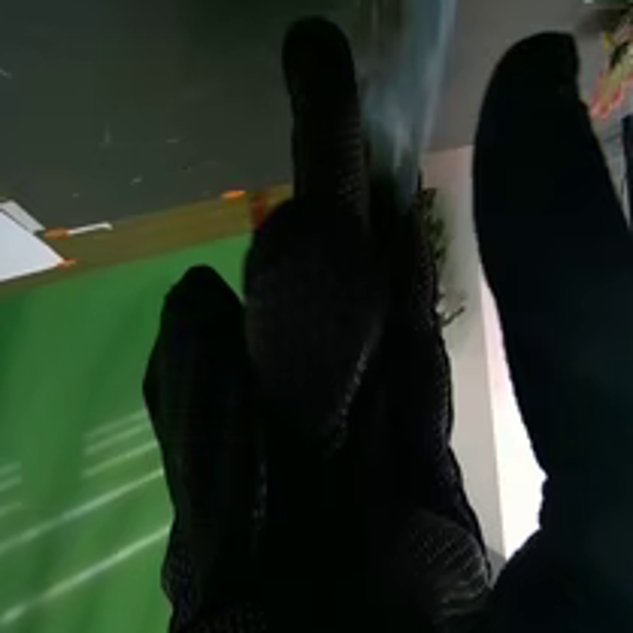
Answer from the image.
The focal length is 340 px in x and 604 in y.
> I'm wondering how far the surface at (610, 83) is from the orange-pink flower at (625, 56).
They're about 0.010 m apart.
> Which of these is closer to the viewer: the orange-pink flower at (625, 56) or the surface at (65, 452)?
The nearer one is the orange-pink flower at (625, 56).
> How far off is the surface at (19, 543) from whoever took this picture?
I'd say 0.920 m.
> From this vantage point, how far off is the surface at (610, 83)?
0.201 m from the camera.
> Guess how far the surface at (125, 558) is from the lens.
Looks like 1.034 m.
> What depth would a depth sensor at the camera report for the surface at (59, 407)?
Estimated at 0.966 m.
